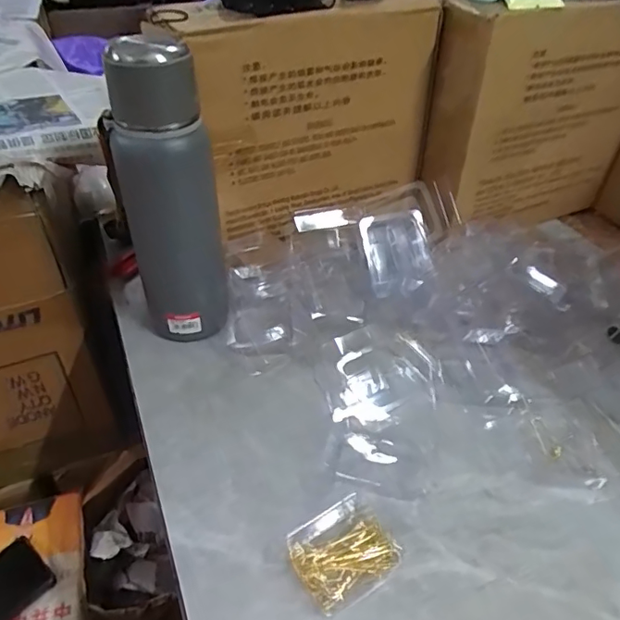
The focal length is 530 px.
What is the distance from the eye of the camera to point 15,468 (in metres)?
0.783

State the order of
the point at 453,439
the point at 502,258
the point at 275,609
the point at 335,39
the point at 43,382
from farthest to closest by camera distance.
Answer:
the point at 43,382 → the point at 502,258 → the point at 335,39 → the point at 453,439 → the point at 275,609

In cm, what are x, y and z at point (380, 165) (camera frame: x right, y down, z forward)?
(8.5, -17.3, 62.9)

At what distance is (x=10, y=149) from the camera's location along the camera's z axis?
511 millimetres

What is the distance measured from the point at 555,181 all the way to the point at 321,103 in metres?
0.350

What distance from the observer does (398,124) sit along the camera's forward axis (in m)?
0.605

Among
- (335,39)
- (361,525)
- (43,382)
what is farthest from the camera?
(43,382)

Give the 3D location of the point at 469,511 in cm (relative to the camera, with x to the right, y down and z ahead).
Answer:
(12.5, 15.7, 41.1)

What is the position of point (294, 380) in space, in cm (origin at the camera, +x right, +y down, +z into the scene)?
(-1.5, 6.8, 50.7)

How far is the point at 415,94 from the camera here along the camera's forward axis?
589 mm

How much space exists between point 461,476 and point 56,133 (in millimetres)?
505

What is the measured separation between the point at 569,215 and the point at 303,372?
0.514 meters

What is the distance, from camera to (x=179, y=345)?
1.807 feet

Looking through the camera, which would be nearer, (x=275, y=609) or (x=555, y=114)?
(x=275, y=609)

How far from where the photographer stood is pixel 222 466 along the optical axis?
435 mm

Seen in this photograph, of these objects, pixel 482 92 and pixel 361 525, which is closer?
pixel 361 525

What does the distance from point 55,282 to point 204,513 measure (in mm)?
355

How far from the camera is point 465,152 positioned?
59.6 cm

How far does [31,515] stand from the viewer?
693 mm

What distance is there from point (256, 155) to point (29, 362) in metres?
0.392

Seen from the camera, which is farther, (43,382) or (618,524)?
(43,382)

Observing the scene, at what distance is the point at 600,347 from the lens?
0.534m

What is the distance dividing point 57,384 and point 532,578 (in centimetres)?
60.6
